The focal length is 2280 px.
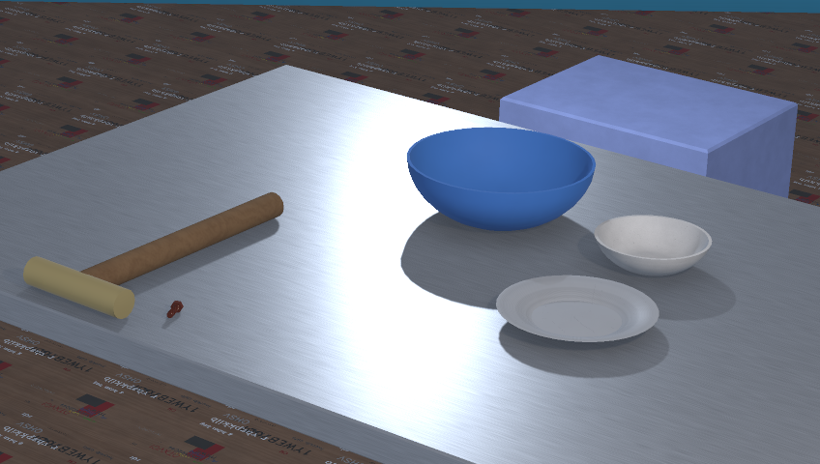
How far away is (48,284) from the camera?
1.999 metres

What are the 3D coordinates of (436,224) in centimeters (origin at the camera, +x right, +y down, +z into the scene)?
(2.6, -0.7, 219.6)

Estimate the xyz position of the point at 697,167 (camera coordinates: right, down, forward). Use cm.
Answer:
(41.8, -9.3, 330.9)

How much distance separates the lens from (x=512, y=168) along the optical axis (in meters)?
2.280

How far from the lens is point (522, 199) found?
6.963 ft

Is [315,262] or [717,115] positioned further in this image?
[717,115]

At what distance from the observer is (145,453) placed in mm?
3384

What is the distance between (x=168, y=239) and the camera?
207.4 centimetres

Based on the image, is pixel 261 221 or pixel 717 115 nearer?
pixel 261 221

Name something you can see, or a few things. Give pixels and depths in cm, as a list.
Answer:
- bowl [652, 244]: 215.0 cm
- plate [577, 308]: 201.4 cm

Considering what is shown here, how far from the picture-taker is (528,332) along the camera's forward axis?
193.8 centimetres

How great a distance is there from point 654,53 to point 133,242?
329.6 cm

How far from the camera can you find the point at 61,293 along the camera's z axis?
1.993 m

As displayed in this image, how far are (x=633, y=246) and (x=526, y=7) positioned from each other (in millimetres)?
3492

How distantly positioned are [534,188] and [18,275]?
0.528 m

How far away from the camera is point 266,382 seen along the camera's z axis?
1.865 metres

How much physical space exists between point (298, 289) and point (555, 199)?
268 mm

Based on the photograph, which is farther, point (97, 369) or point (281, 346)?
point (97, 369)
